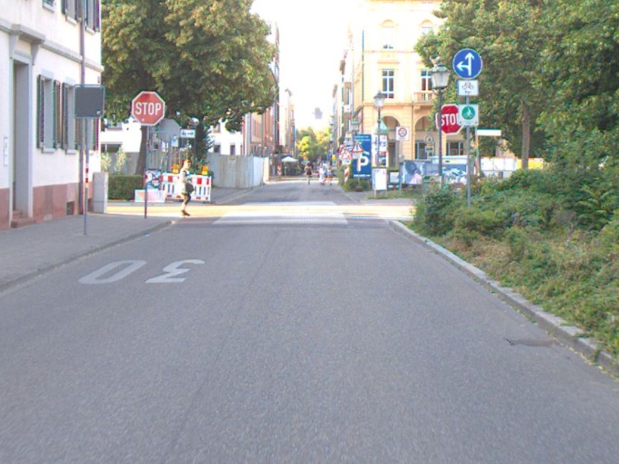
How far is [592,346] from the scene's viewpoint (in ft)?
36.2

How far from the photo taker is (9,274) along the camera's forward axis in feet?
59.8

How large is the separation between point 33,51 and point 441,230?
10191 mm

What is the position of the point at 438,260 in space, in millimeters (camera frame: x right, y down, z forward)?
(2156, 445, 21272)

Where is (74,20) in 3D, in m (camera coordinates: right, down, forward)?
(-6.38, -5.48, 34.68)

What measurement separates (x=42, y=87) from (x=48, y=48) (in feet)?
3.83

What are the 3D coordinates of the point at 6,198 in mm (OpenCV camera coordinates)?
(-6338, -678, 27055)

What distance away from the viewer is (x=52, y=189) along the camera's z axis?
31809 millimetres

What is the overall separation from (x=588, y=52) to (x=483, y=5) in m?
42.1

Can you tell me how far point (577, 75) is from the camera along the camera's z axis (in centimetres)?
2644

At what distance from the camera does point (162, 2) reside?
57775mm

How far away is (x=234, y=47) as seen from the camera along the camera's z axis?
52893 mm

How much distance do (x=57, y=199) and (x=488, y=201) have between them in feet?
37.7

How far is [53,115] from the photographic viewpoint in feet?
105

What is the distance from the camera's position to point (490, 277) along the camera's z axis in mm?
17326

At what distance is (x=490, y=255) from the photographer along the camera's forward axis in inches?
805
